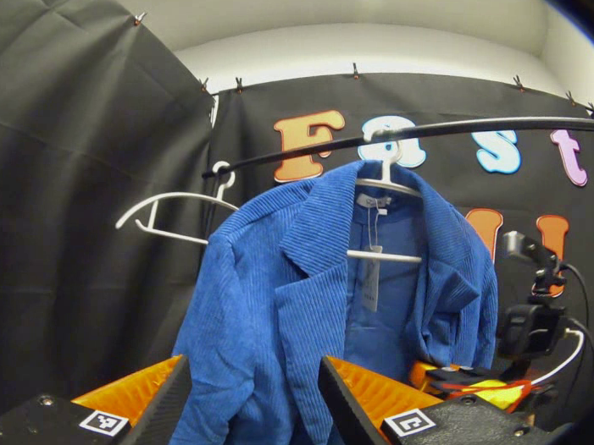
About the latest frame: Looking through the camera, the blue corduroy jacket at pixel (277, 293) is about 25.3 cm away.
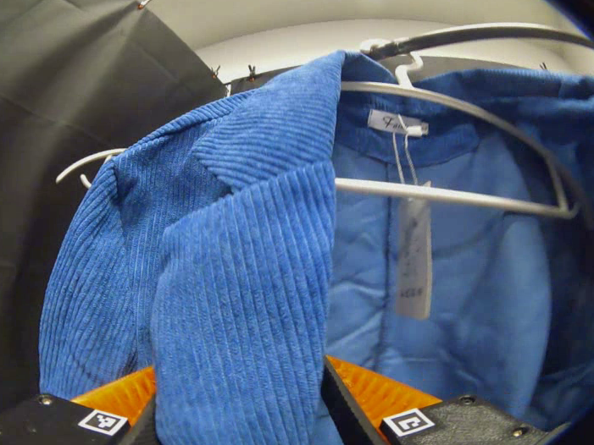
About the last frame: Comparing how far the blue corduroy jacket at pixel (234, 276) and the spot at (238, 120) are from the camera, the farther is the spot at (238, 120).
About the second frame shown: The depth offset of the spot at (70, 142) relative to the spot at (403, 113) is 24.8 cm.
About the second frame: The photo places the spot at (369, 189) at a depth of 14.4 cm.
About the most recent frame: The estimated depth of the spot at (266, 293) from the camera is 9.5 cm.
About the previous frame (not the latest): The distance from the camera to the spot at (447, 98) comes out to 82.8 cm.
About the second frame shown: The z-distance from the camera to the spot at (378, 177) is 18.7 cm.
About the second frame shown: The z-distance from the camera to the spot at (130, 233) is 13.2 cm.
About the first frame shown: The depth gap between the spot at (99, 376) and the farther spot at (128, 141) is 17.0 cm.
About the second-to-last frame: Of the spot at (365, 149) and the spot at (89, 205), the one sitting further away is the spot at (365, 149).
